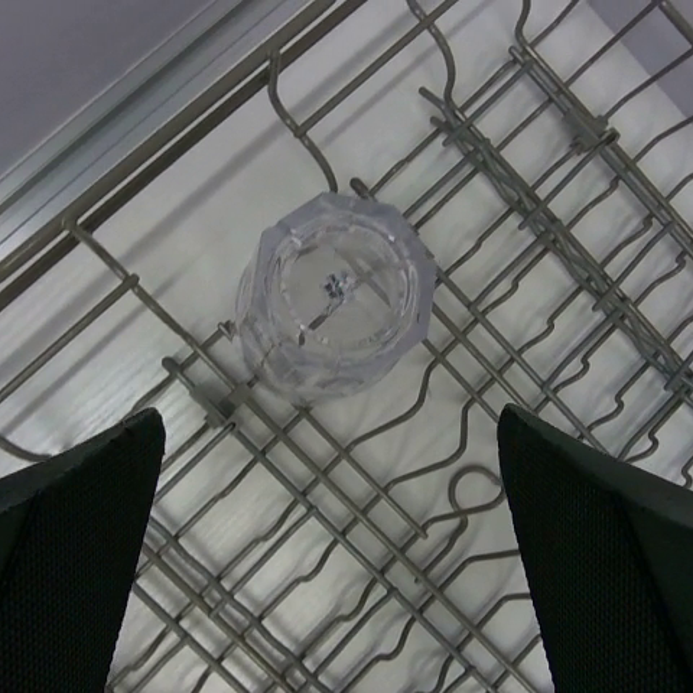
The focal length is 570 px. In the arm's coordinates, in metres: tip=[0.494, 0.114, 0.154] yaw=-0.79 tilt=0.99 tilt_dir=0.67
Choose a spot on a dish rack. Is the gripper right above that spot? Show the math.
Dish rack: pixel (331, 545)
Going straight down, the gripper lands at: (284, 414)
Gap right in the image ≈ 0.024 m
Gap up in the image ≈ -0.064 m
Image right, in the arm's axes = (cos(yaw), sin(yaw)) = (cos(-0.79), sin(-0.79)) = (0.704, -0.710)
Image up, in the arm's axes = (-sin(yaw), cos(yaw)) = (0.710, 0.704)
Move = gap right · image right + gap up · image up = 0.024 · (0.704, -0.710) + (-0.064) · (0.710, 0.704) = (-0.029, -0.062) m
New position = tip + move = (0.494, 0.114) + (-0.029, -0.062) = (0.465, 0.052) m
Distance to move = √((-0.029)² + (-0.062)²) = 0.068 m
Lined up (within 0.02 m)? 0.068 ≥ 0.02, so no
